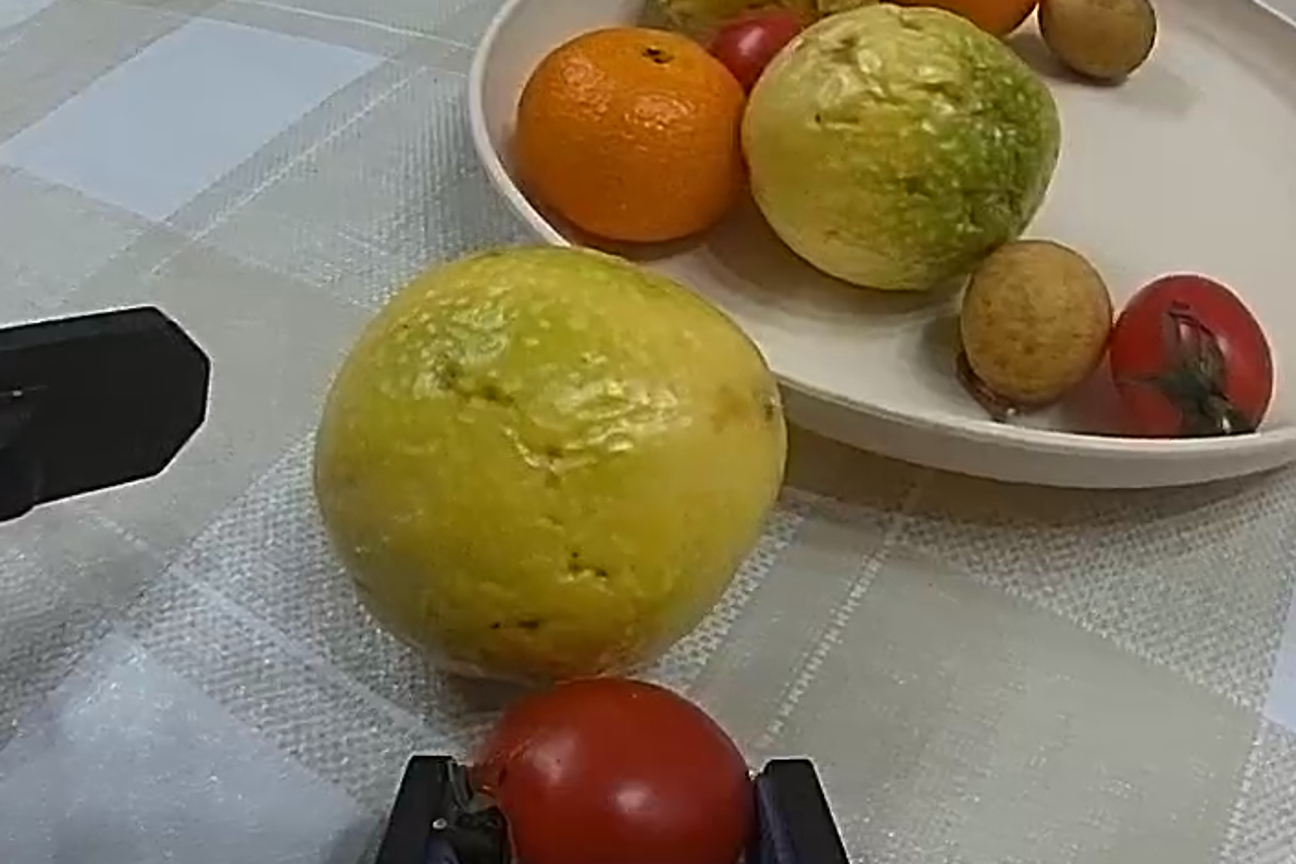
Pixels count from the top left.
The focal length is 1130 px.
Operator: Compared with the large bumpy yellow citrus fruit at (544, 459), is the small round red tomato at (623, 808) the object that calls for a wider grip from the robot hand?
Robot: no
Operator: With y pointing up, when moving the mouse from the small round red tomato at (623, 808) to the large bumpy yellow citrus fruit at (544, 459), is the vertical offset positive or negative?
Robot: positive
